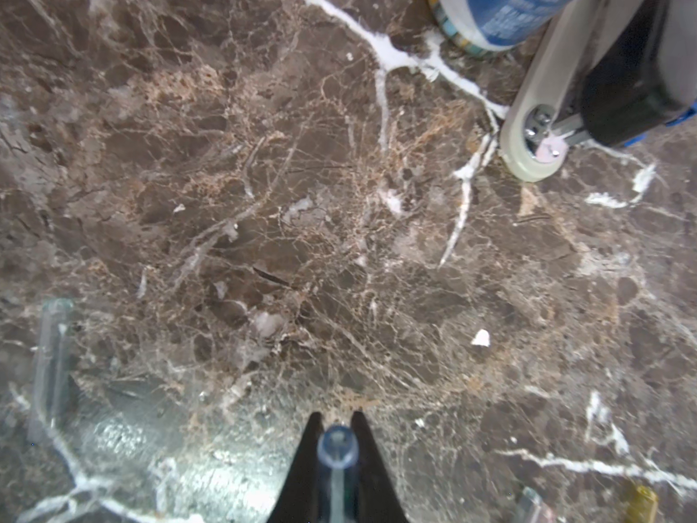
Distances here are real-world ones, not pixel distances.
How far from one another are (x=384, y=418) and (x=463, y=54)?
0.180 meters

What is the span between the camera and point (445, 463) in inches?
6.01

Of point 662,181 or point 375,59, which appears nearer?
point 375,59

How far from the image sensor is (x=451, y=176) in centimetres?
15.4

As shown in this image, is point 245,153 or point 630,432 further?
point 630,432

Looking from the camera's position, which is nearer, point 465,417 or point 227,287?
point 227,287

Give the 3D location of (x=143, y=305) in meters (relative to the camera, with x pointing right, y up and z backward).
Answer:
(-0.085, -0.017, -0.118)

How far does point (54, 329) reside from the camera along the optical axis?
0.108 meters

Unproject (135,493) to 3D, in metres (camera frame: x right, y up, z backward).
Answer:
(-0.088, -0.089, -0.117)

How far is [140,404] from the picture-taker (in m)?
0.117

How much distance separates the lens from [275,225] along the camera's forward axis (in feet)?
0.431

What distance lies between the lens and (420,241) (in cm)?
15.0

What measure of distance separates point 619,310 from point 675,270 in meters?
0.051

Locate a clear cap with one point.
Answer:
(336,446)

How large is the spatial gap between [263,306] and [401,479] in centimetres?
10.6

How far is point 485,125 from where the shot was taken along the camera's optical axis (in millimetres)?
160

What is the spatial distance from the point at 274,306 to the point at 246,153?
0.065 m

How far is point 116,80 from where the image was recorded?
115 millimetres
